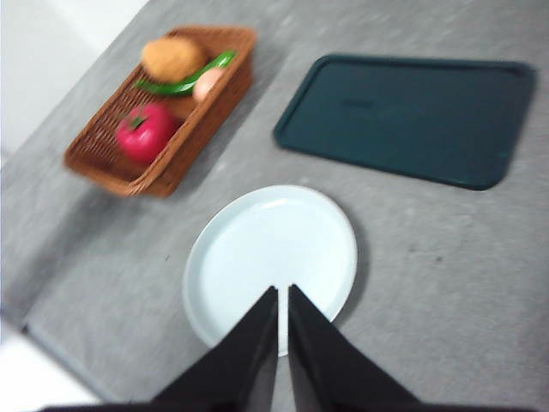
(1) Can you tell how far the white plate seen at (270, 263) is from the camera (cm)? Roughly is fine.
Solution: That's 40cm.
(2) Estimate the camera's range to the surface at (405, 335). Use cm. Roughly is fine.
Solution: 32cm from the camera.
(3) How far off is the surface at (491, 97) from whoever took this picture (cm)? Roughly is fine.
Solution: It's 40cm away.
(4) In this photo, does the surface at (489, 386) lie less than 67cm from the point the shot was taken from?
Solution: yes
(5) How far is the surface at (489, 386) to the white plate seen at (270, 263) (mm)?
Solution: Around 214mm.
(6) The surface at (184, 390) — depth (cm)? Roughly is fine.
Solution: Roughly 7cm.
